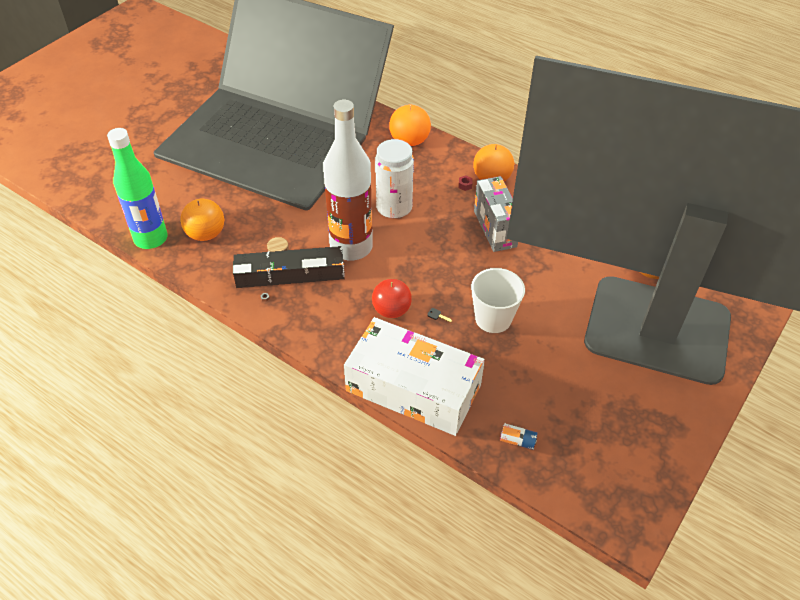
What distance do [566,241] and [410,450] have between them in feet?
2.59

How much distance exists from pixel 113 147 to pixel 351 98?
20.30 inches

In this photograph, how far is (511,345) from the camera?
1.32 m

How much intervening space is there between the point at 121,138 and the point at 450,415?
0.67m

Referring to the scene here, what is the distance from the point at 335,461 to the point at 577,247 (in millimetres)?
854

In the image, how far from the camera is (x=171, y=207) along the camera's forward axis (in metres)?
1.52

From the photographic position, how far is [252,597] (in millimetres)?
1658

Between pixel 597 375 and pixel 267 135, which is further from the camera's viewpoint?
pixel 267 135

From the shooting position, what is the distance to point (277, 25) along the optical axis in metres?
1.66

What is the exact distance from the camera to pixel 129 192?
4.415 feet

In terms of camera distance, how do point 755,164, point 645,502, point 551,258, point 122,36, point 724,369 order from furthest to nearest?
point 122,36
point 551,258
point 724,369
point 645,502
point 755,164

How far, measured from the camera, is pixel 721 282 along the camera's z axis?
3.990 ft

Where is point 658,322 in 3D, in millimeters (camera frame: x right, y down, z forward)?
(405, 35, 1284)

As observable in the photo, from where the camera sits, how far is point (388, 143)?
1427 millimetres

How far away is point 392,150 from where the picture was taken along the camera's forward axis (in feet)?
4.64

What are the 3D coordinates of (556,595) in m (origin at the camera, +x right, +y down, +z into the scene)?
(0.318, 0.600, 1.665)

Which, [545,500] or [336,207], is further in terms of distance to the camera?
[336,207]
